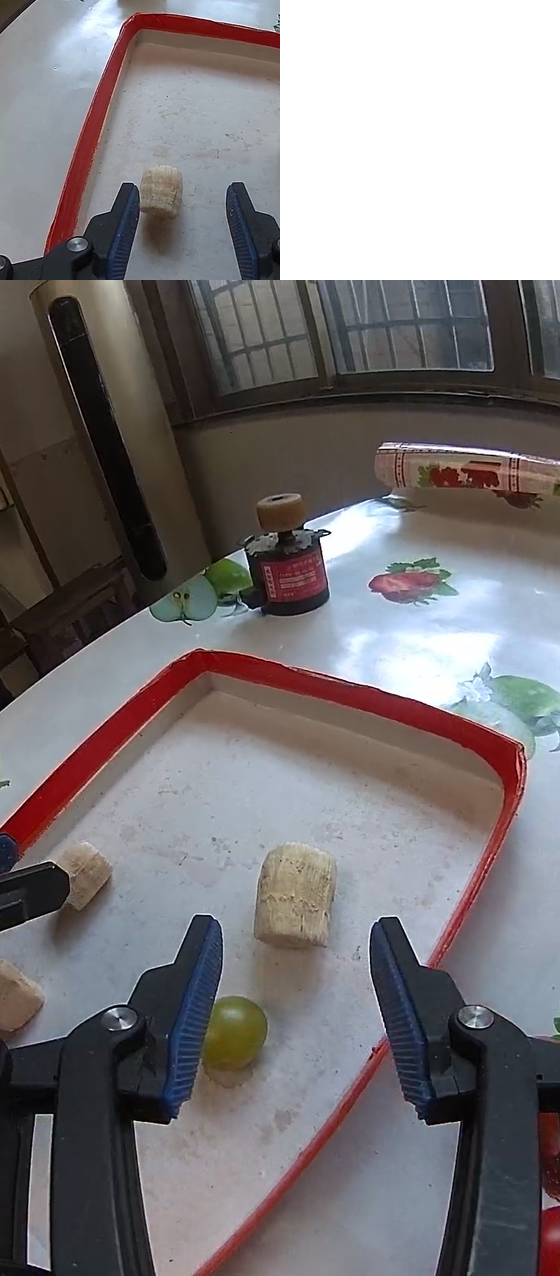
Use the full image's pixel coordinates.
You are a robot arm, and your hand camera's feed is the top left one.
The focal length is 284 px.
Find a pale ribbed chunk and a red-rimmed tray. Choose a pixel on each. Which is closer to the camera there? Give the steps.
Pale ribbed chunk: pixel (161, 191), depth: about 14.9 cm
Red-rimmed tray: pixel (100, 110), depth: about 17.8 cm
Comparison: 14.9 < 17.8
Answer: pale ribbed chunk
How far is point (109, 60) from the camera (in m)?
0.19
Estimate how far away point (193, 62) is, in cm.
24.1
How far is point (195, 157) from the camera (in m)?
0.19
